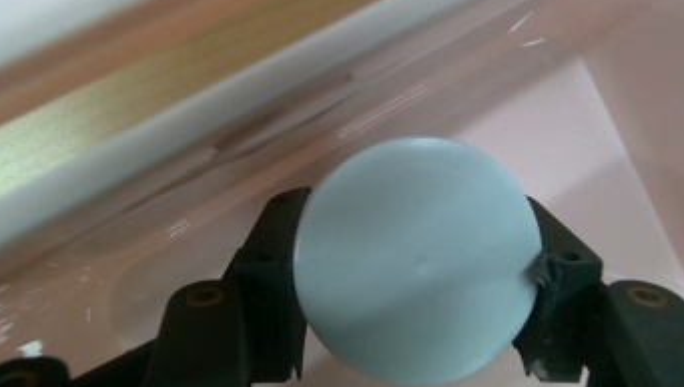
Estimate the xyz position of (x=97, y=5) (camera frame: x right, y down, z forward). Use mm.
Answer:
(-81, -62, 145)

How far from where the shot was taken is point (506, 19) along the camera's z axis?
0.528 feet

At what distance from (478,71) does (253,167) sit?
0.301 feet

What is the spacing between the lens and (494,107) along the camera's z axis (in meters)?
0.167

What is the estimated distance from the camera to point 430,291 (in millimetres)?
76

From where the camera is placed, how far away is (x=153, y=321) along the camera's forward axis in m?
0.147

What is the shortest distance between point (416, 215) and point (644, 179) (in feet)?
0.499

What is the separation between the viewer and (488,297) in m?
0.076

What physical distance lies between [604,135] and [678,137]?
0.085ft

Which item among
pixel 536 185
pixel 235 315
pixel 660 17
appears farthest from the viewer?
pixel 536 185

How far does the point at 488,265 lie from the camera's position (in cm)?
7.7

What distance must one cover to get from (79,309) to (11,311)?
0.020 metres

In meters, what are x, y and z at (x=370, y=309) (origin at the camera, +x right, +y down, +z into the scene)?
(0.005, 0.020, 0.076)

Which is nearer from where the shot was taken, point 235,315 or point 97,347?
point 235,315

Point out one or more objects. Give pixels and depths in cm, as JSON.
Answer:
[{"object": "box", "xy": [622, 95], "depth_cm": 16.8}, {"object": "pale blue ball", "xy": [418, 259], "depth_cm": 7.7}]

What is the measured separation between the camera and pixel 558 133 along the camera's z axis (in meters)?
0.173

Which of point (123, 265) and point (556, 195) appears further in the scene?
point (556, 195)

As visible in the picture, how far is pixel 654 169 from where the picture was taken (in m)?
0.172
